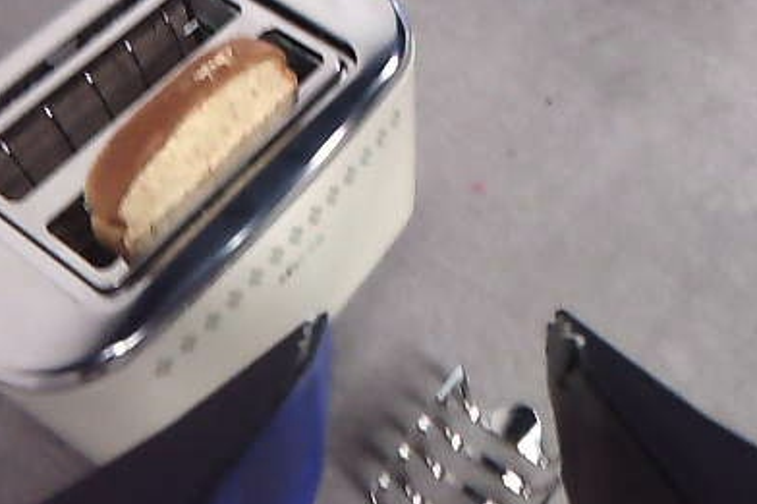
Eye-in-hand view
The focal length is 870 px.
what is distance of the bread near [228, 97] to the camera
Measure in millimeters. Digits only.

358

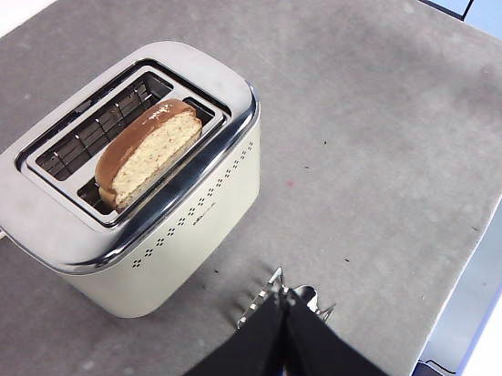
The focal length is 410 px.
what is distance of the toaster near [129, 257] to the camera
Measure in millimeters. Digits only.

350

